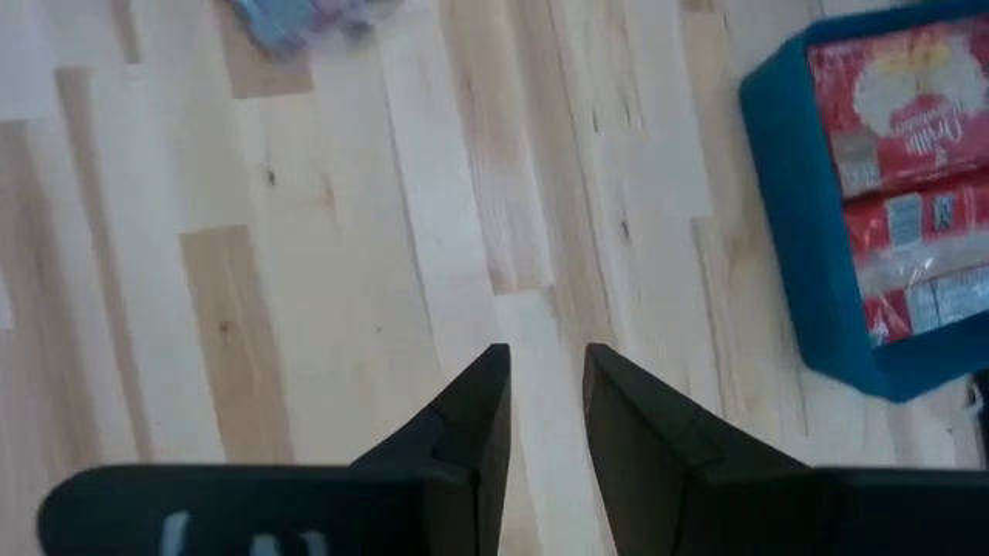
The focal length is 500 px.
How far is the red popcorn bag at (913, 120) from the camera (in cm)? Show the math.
Real span ≈ 10.8 cm
Opposite edges: (897, 32), (925, 179)
Span in pixels = √((925 − 897)² + (179 − 32)²) = 150 px
Distance from the camera = focal length × real span / span in pixels = 500 × 10.8 / 150 = 36.0 cm
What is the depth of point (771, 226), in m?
0.364
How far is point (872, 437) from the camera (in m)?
0.359
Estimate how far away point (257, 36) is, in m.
0.309
